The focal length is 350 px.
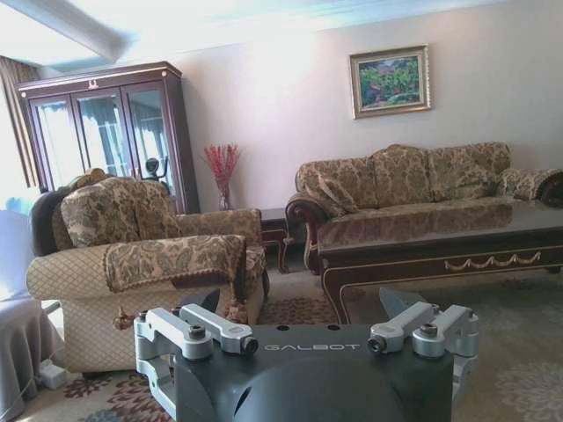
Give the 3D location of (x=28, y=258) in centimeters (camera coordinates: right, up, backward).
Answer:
(-137.5, -22.9, -185.8)

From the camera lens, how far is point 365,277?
1754 mm

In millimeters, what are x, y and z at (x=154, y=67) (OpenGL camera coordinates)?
(-1228, 1419, -3292)

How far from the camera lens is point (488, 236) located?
1650mm

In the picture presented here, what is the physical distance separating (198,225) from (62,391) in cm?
119.1

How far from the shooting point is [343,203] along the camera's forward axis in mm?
3014

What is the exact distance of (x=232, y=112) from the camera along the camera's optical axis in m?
3.738

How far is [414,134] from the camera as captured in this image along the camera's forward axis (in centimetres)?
364.4

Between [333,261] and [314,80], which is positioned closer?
[333,261]

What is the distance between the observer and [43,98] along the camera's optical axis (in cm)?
343.7

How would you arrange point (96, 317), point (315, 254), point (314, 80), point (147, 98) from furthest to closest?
point (314, 80), point (147, 98), point (315, 254), point (96, 317)

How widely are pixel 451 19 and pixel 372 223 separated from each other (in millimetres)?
2590

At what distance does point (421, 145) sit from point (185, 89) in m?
2.600

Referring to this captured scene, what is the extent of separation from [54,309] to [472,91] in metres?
4.375

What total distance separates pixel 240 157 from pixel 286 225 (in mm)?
1178

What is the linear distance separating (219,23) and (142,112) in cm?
124.4

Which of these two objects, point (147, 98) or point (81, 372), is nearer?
point (81, 372)

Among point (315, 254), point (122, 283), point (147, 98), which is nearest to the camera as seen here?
point (122, 283)

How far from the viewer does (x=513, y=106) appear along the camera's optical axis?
3.531 metres

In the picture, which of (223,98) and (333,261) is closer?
(333,261)

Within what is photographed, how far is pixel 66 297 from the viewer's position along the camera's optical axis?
1.547 meters

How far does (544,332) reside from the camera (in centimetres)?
167.5

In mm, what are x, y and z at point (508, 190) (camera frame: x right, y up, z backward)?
(2006, 227, -3072)
